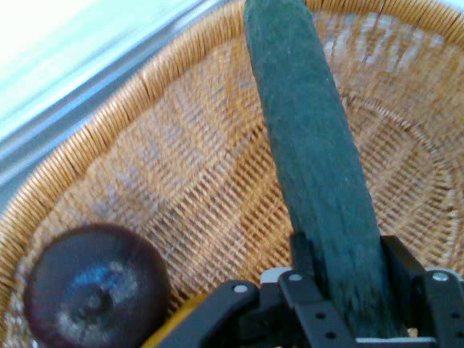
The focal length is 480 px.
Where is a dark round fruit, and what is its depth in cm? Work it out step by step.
Location: (94, 292)
Opposite edges: (45, 248), (145, 340)
Size in pixels = √((145 - 45)² + (340 - 248)²) = 136 px
Physical size ≈ 7.6 cm
Distance = focal length × physical size / size in pixels = 480 × 7.6 / 136 = 26.8 cm
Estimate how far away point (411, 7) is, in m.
0.330
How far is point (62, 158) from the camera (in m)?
0.294
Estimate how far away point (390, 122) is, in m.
0.363
